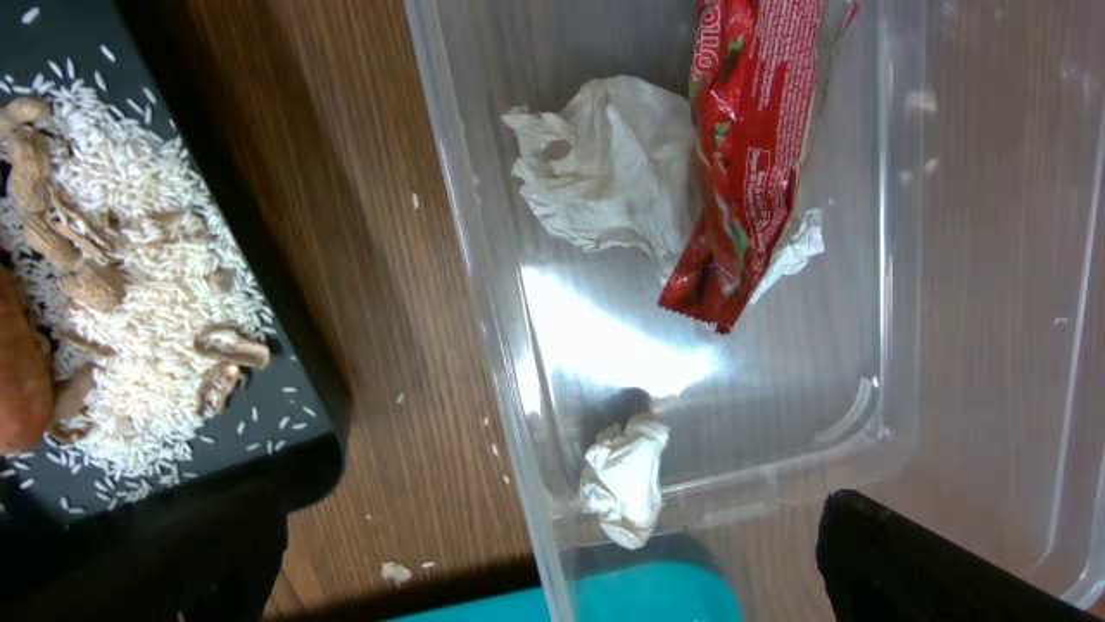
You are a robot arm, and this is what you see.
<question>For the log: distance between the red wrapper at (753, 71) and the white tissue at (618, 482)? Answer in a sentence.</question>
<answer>distance from the red wrapper at (753, 71) to the white tissue at (618, 482) is roughly 16.8 centimetres</answer>
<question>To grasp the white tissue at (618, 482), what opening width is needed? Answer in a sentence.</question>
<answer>A gripper closing on the white tissue at (618, 482) needs an opening of about 3.4 centimetres.</answer>
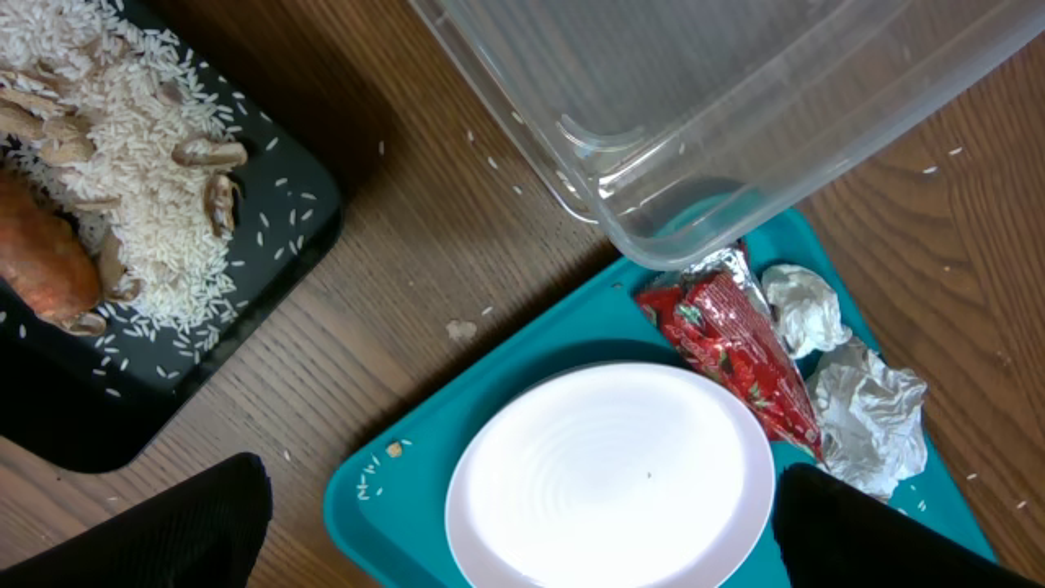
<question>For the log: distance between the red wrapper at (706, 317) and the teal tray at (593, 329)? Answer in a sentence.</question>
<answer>distance from the red wrapper at (706, 317) to the teal tray at (593, 329) is roughly 5.7 centimetres</answer>
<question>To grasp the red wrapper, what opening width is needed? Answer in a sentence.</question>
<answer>A gripper closing on the red wrapper needs an opening of about 3.5 centimetres.</answer>
